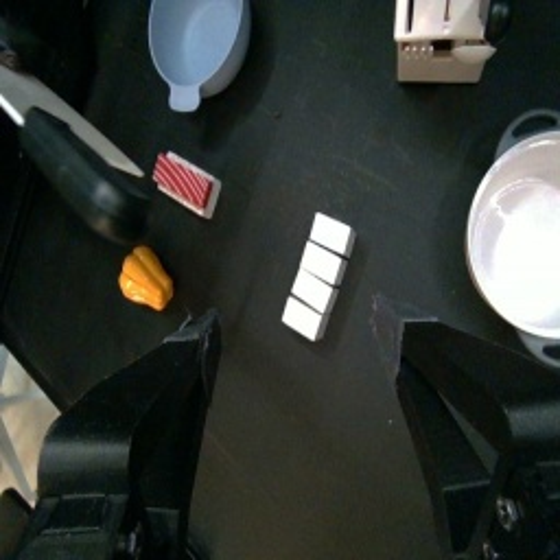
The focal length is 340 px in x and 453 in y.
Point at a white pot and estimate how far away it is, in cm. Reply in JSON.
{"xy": [526, 230], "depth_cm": 32.6}
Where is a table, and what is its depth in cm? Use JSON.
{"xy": [263, 222], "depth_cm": 44.4}
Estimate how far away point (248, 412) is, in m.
0.447
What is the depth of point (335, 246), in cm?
37.4
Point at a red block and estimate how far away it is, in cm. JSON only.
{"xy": [189, 182], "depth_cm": 45.6}
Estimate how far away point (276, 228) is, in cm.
43.7
